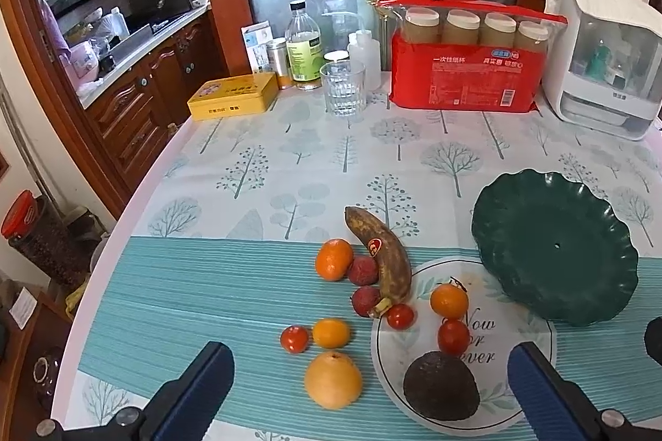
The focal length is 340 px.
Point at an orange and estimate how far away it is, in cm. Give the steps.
Position in the image: (334, 256)
Opposite edges: (324, 278), (343, 240)
Size in the image = sqrt((343 - 324)^2 + (278 - 240)^2) = 42 px
Physical size: about 4.7 cm
Distance = focal length * physical size / size in the image = 340 * 4.7 / 42 = 38.0 cm
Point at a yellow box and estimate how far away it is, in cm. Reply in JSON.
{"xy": [243, 95], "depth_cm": 58.9}
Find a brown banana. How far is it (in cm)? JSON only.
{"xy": [395, 271], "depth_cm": 34.7}
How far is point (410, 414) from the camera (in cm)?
29.5
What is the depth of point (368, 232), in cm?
38.8
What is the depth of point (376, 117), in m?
0.584
